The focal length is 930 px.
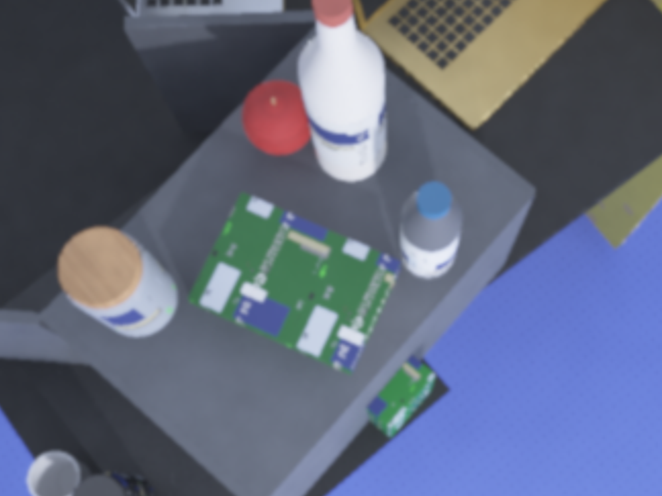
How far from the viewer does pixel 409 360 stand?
1.093 m

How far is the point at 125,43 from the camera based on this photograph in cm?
141.3

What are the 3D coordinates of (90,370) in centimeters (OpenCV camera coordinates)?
(-32.5, 16.7, 128.4)

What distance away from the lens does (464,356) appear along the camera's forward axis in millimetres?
2051

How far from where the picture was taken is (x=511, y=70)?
1349mm

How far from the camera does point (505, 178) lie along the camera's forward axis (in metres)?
1.003

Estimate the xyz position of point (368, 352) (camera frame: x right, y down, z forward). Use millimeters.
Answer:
(39, 108, 962)

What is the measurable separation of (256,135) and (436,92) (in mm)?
447

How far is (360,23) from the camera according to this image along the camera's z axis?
4.489 feet

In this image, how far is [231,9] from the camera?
1.404 meters

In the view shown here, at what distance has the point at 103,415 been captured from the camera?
1267 millimetres

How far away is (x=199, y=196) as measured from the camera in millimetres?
1020

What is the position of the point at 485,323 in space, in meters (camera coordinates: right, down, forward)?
(0.346, 0.169, 2.068)
